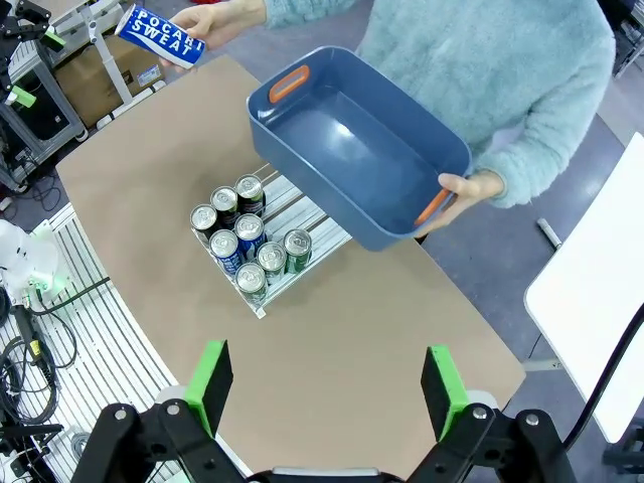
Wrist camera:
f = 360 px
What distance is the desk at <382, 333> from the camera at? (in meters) 0.736
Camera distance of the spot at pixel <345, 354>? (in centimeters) 71.7
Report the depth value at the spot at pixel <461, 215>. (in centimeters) 185.5
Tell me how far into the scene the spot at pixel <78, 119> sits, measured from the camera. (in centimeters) 158.7
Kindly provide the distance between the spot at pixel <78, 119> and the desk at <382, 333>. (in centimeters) 191.2
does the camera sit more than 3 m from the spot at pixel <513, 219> No
